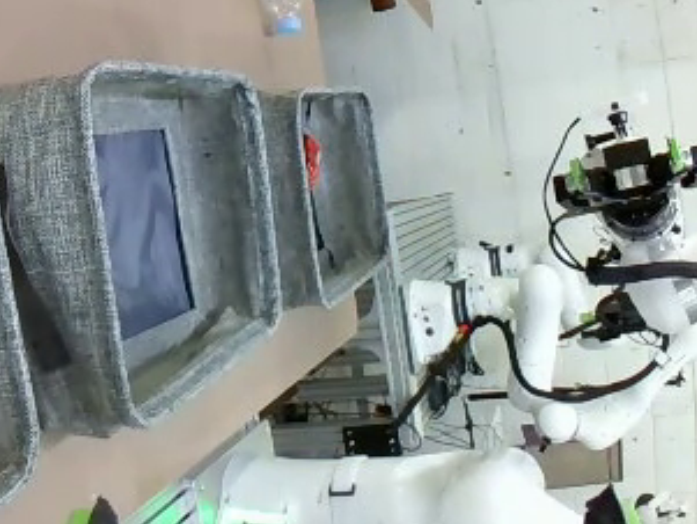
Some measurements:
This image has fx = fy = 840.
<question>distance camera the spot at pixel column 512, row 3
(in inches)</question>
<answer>Roughly 139.3 inches.</answer>
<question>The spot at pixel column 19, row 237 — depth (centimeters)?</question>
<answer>Roughly 45.4 centimeters.</answer>
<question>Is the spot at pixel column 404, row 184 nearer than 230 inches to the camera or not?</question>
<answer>Yes.</answer>
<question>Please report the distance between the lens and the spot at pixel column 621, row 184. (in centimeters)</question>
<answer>Roughly 80.0 centimeters.</answer>
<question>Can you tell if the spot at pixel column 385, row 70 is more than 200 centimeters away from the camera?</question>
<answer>Yes.</answer>
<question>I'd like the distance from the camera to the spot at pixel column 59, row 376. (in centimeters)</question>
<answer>Roughly 48.7 centimeters.</answer>
